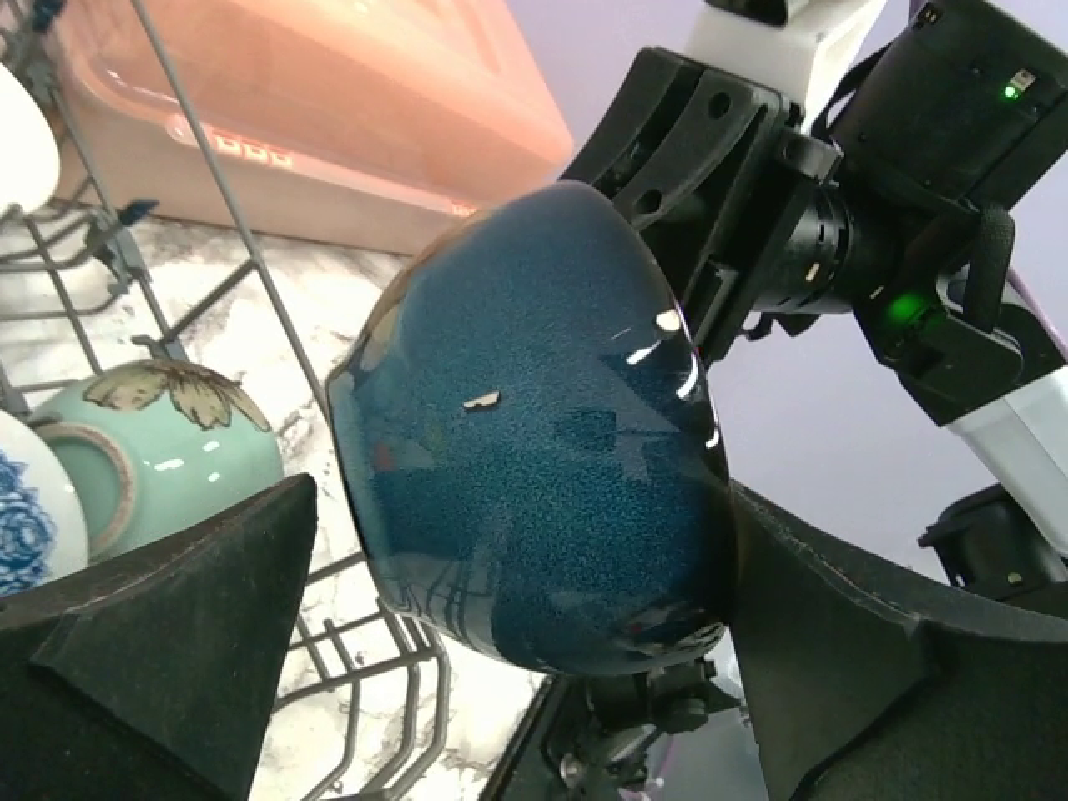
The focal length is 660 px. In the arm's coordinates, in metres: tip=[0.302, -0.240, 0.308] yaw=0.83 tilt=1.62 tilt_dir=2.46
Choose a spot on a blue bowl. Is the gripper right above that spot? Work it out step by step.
Blue bowl: pixel (531, 458)
Spot straight below the gripper: (2, 757)
Offset right in the picture ≈ -0.022 m (measured parallel to the ground, though from here the point appears right of the landing spot)
Offset up in the picture ≈ -0.019 m (measured parallel to the ground, though from here the point appears above the landing spot)
Picture right, in the arm's axes = (cos(yaw), sin(yaw)) = (cos(0.83), sin(0.83)) = (0.675, 0.738)
Picture up, in the arm's axes = (-sin(yaw), cos(yaw)) = (-0.738, 0.675)
Move = offset right × picture right + offset up × picture up = -0.022 × (0.675, 0.738) + (-0.019) × (-0.738, 0.675) = (-0.001, -0.029) m
Target = tip + move = (0.302, -0.240) + (-0.001, -0.029) = (0.301, -0.269) m
Length of the move = √((-0.001)² + (-0.029)²) = 0.029 m
Lined up (within 0.02 m)? 0.029 ≥ 0.02, so no
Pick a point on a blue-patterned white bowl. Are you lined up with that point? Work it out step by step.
Blue-patterned white bowl: pixel (42, 521)
Spot straight below the gripper: (2, 757)
Offset right in the picture ≈ -0.055 m (measured parallel to the ground, though from here the point appears right of the landing spot)
Offset up in the picture ≈ 0.035 m
Picture right, in the arm's axes = (cos(yaw), sin(yaw)) = (cos(0.83), sin(0.83)) = (0.675, 0.738)
Picture up, in the arm's axes = (-sin(yaw), cos(yaw)) = (-0.738, 0.675)
Move = offset right × picture right + offset up × picture up = -0.055 × (0.675, 0.738) + 0.035 × (-0.738, 0.675) = (-0.063, -0.017) m
Target = tip + move = (0.302, -0.240) + (-0.063, -0.017) = (0.239, -0.257) m
Length of the move = √((-0.063)² + (-0.017)²) = 0.065 m
Lined up (within 0.02 m)? 0.065 ≥ 0.02, so no
